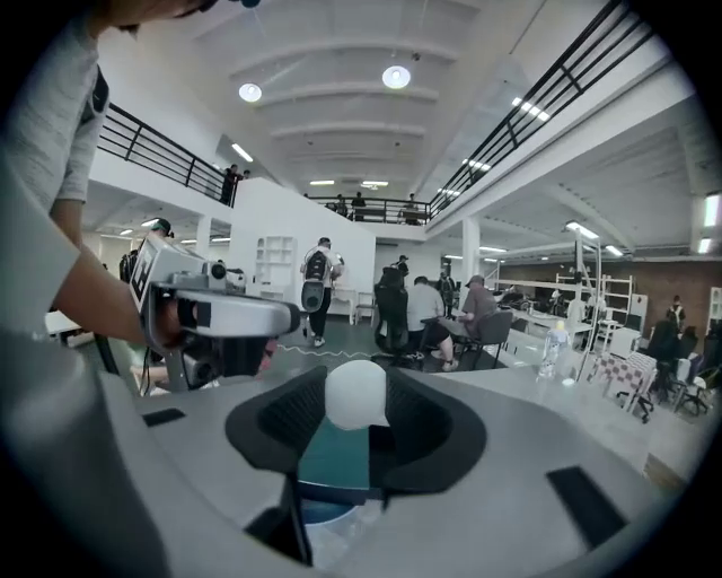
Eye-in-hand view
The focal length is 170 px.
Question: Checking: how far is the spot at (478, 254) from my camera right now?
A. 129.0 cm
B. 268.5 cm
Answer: B. 268.5 cm

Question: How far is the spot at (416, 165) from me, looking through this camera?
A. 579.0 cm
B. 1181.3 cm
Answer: A. 579.0 cm

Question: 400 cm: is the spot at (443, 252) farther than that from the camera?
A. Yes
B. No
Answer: A. Yes

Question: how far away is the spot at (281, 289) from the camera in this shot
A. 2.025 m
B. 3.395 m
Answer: B. 3.395 m

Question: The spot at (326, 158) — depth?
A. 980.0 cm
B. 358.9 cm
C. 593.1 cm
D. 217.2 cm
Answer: C. 593.1 cm

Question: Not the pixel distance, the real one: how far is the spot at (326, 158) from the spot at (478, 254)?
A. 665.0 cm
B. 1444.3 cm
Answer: A. 665.0 cm

